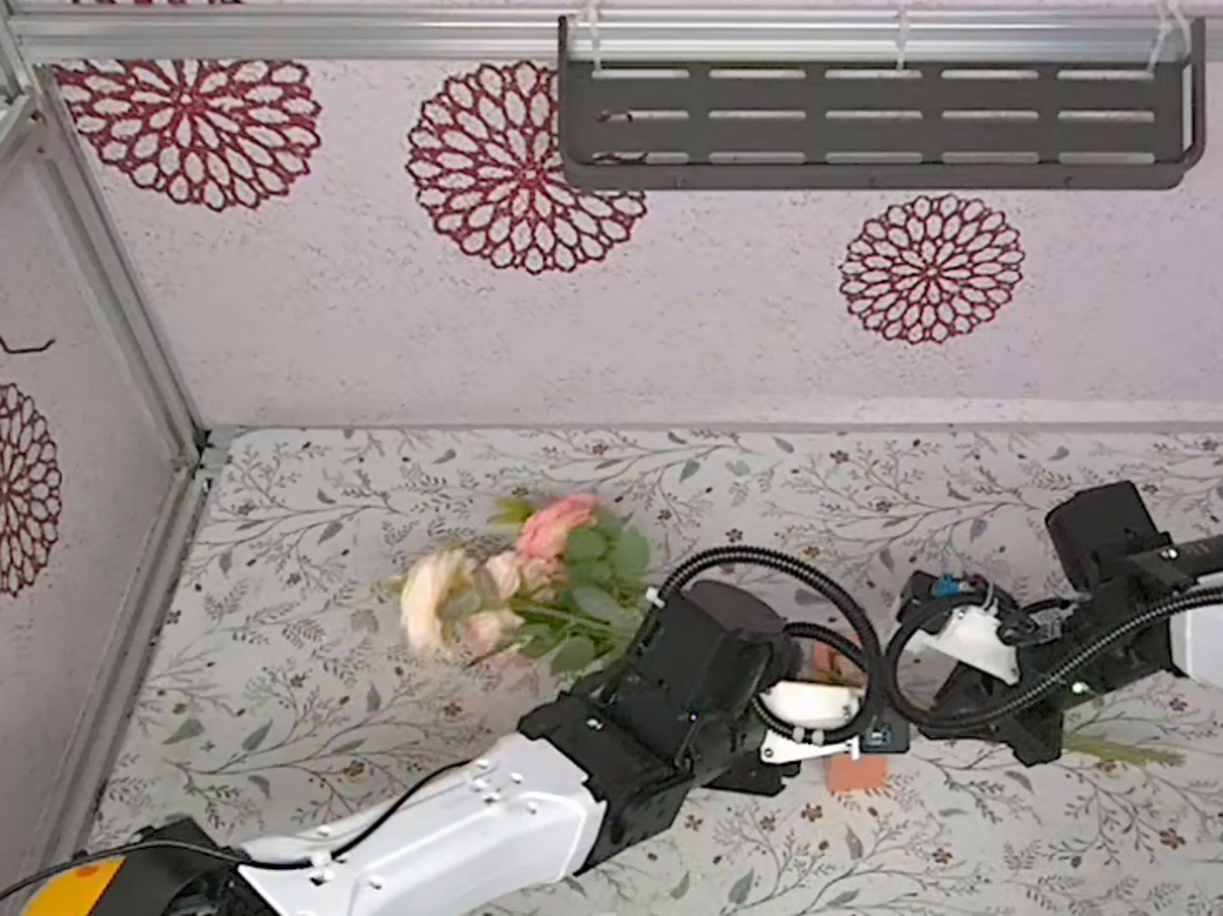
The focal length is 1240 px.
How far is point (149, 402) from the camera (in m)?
1.21
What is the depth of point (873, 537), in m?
1.16
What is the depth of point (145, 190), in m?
1.06
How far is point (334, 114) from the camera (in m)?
1.02
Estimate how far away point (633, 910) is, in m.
0.93
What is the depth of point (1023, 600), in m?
0.84
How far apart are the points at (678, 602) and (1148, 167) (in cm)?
55.8
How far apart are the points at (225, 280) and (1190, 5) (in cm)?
85.0
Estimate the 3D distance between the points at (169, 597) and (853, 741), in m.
0.70
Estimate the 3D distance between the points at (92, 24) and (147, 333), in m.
0.30
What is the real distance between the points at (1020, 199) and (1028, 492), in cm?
27.8
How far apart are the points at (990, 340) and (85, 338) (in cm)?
84.3
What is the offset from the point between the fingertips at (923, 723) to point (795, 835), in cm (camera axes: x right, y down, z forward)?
-9.2, 9.3, 4.7
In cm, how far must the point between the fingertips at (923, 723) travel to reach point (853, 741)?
18.9
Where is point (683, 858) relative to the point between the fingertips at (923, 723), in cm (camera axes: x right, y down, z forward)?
-17.9, 10.9, 3.4
